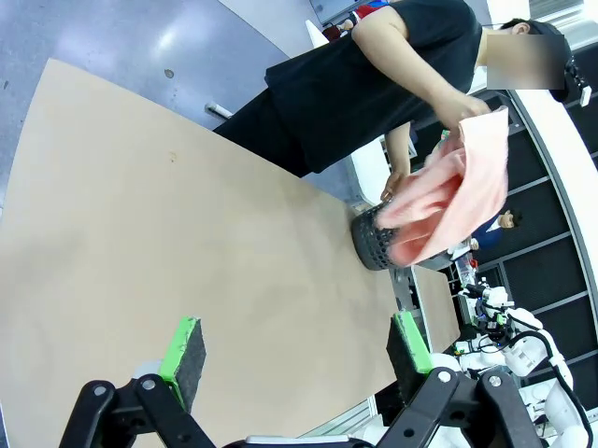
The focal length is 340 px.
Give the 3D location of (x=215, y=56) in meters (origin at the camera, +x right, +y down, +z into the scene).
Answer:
(-0.662, -1.382, 2.408)

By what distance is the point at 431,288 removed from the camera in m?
2.19

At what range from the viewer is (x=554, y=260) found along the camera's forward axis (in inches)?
115.09

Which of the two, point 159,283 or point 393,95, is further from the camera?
point 393,95

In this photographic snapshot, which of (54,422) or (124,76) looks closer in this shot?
(54,422)

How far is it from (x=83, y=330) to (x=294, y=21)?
4783 millimetres

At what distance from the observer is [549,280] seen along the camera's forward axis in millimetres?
2931

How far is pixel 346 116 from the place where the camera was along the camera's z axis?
0.77 meters

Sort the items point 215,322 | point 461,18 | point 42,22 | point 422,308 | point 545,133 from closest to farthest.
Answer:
point 215,322
point 461,18
point 42,22
point 422,308
point 545,133

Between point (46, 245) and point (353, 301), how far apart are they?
0.76 m

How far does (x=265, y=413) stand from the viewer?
1.646 ft

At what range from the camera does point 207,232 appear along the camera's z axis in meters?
0.54

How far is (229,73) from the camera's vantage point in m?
2.51

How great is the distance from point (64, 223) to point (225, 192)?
1.044 ft

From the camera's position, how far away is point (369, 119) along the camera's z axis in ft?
2.54

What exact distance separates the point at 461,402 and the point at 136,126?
0.54 metres

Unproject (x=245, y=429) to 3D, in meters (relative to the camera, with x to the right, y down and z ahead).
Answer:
(-0.082, 0.308, 0.455)

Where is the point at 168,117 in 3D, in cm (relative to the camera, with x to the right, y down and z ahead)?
(-23.0, -20.0, 54.9)

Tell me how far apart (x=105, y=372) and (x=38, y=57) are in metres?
1.62

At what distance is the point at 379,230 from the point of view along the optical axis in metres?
1.00

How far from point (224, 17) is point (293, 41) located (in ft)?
3.97

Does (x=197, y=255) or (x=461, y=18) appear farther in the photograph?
(x=461, y=18)

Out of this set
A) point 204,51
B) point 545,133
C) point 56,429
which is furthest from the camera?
point 545,133
